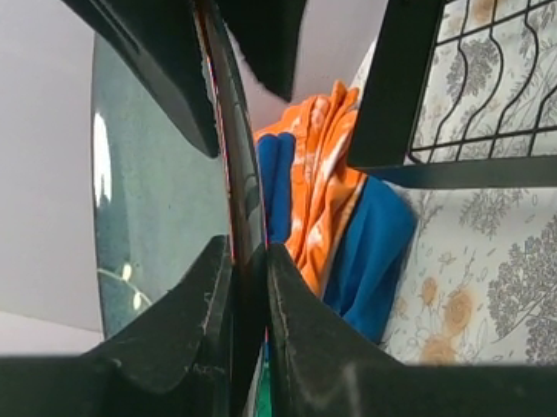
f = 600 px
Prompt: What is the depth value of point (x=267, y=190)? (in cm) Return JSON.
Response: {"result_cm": 60.4}

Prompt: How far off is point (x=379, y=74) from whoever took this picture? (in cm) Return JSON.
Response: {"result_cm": 47.6}

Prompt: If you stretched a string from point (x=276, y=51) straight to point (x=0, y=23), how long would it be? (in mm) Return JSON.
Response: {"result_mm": 562}

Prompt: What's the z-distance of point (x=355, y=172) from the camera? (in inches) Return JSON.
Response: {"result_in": 22.2}

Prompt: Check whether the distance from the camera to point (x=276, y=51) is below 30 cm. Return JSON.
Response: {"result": true}

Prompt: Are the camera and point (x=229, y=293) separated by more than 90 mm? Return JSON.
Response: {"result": true}

